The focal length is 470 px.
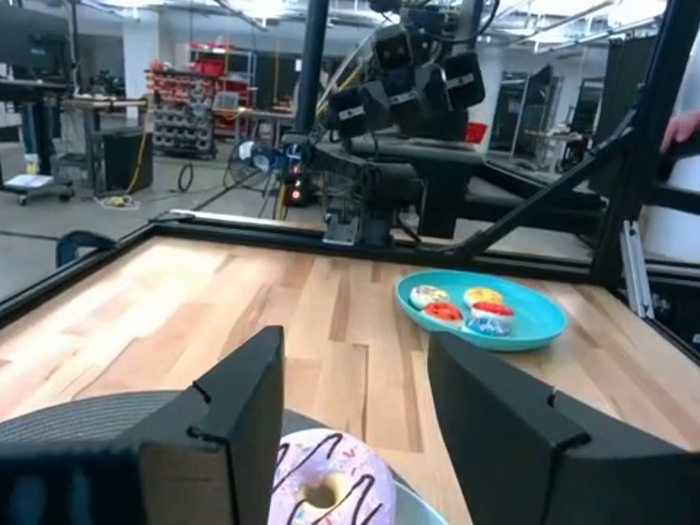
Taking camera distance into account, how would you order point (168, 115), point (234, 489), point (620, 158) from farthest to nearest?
point (168, 115) > point (620, 158) > point (234, 489)

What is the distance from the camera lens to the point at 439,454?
1.123 ft

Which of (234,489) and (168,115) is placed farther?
(168,115)

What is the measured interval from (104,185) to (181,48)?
1.588 m

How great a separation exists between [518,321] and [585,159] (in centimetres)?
31.9

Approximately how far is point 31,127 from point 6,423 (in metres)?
3.934

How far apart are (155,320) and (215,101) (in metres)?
4.202

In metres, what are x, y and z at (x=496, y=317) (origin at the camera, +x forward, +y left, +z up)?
(0.527, -0.160, -0.060)

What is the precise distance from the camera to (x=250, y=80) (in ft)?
13.838

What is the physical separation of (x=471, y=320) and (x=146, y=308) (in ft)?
1.146

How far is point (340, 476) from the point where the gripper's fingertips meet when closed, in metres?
0.186

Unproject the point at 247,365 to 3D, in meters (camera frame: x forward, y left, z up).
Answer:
(0.082, 0.018, -0.018)

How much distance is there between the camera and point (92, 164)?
3478 mm

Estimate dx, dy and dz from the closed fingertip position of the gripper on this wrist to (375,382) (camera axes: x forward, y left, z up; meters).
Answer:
(0.300, -0.018, -0.084)

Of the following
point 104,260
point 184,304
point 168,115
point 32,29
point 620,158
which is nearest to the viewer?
point 184,304

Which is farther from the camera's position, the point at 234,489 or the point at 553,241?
the point at 553,241

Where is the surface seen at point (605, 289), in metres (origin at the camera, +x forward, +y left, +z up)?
(0.745, -0.391, -0.042)

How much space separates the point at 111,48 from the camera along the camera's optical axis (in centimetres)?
417.4

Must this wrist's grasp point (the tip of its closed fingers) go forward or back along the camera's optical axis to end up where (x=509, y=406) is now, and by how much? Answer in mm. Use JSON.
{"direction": "back", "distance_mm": 36}

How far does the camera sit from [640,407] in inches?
16.38

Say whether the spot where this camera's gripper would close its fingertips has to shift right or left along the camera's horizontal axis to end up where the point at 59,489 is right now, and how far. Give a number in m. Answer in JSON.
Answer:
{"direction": "left", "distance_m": 0.025}

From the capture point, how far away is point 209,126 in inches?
167.57

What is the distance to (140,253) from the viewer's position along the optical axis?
62.1 cm

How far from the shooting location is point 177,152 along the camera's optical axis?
430.6cm

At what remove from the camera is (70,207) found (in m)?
3.211

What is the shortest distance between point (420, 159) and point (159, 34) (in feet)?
14.126

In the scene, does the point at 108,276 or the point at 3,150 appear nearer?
the point at 108,276
